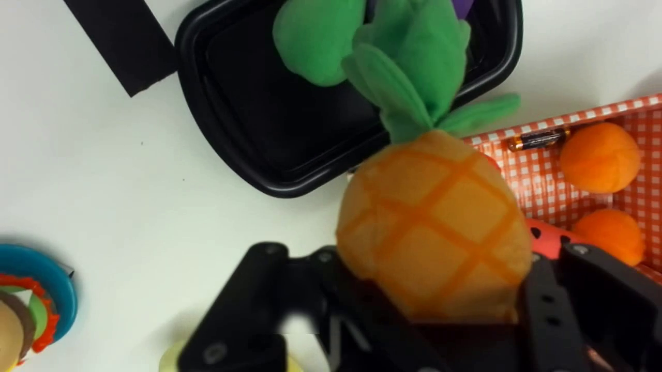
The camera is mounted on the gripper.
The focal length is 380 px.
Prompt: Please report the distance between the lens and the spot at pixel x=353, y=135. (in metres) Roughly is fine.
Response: 0.32

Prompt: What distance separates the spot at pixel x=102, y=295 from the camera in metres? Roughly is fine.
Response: 0.34

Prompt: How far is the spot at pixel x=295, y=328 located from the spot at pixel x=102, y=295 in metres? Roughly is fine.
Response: 0.31

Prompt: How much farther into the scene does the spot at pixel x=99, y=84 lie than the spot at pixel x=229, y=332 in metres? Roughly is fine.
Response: 0.21

